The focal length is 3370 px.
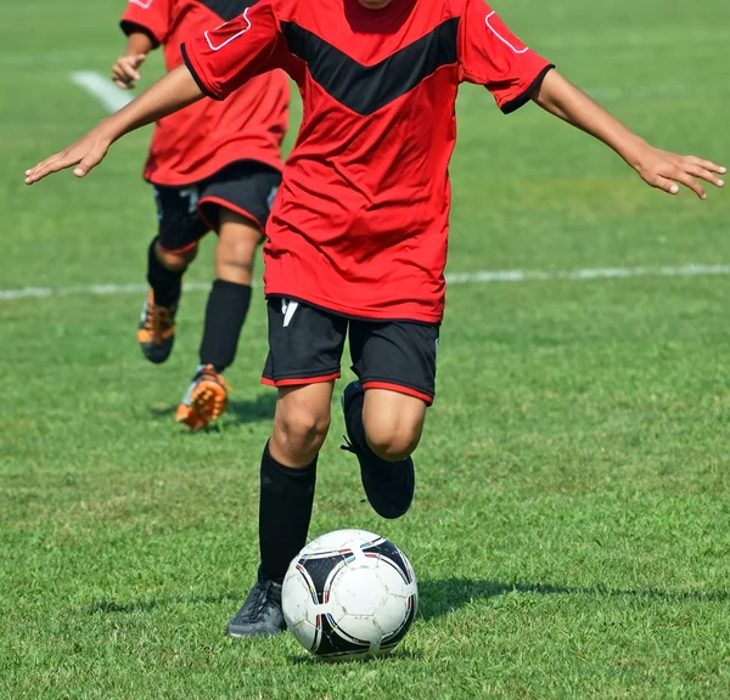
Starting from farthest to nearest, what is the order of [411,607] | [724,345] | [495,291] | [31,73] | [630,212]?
[31,73] > [630,212] > [495,291] > [724,345] > [411,607]

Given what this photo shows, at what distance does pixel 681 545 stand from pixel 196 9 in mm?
6201

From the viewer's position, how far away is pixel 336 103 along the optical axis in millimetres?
10281

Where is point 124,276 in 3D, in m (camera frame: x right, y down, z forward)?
(-1.79, -0.55, 25.14)

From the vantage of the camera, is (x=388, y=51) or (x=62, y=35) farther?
(x=62, y=35)

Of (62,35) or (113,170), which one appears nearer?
(113,170)

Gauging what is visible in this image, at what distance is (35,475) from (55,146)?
24.7m

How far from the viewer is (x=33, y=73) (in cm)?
5556

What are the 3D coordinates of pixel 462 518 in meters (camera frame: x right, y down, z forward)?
(0.36, 0.62, 12.48)

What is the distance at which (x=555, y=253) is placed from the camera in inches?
1009

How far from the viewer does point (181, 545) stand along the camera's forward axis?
1209 centimetres

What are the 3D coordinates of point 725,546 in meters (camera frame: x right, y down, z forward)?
(1.22, 0.66, 11.40)

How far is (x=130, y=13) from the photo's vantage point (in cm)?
1687

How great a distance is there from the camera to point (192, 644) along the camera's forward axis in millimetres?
9773

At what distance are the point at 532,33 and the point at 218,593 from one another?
5450cm

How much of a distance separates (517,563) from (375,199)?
5.18ft

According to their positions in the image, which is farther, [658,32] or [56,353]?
[658,32]

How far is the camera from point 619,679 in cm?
878

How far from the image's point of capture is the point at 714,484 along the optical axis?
42.9 feet

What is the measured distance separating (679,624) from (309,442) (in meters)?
1.31

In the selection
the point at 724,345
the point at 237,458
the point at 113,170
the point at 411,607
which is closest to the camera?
the point at 411,607

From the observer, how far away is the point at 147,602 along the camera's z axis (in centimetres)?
1080

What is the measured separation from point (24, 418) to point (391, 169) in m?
6.66
